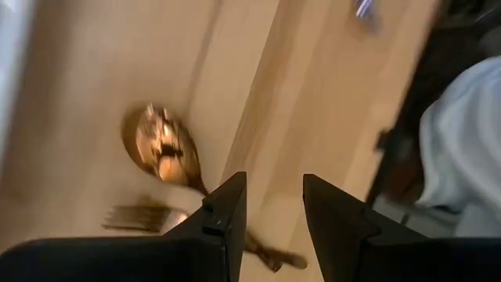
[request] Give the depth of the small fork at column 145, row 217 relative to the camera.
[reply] 19.3 cm.
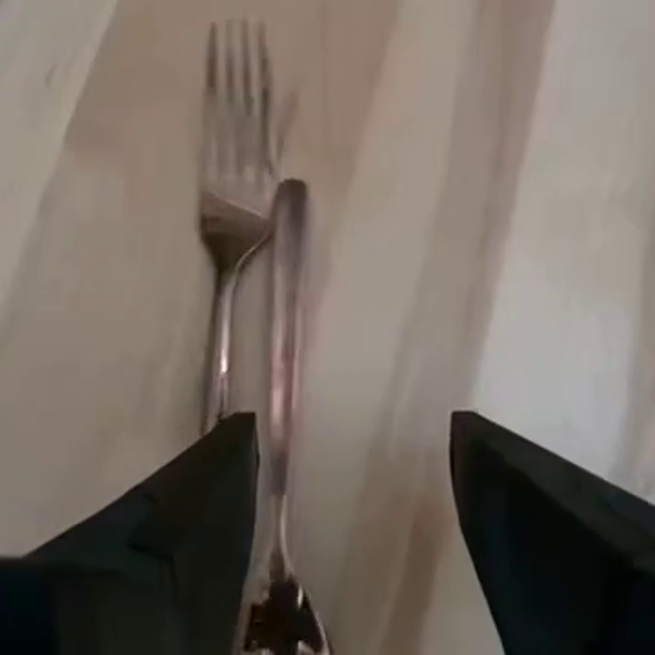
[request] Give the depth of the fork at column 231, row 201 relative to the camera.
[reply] 17.6 cm.
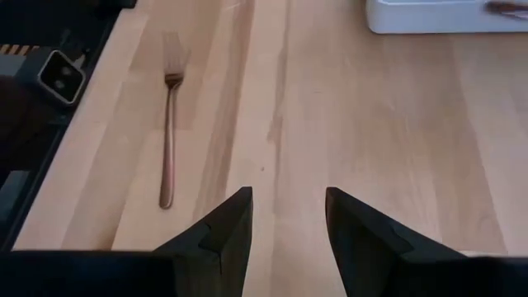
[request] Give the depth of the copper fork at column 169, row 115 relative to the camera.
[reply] 28.5 cm.
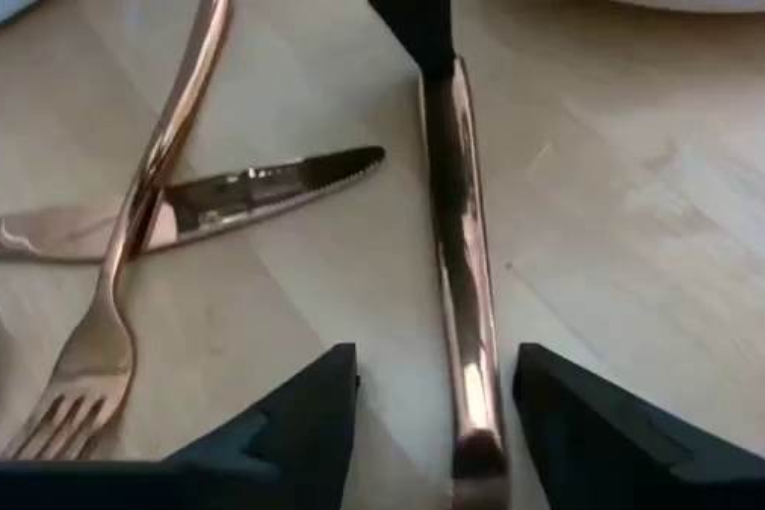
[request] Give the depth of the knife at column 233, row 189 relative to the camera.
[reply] 13.2 cm.
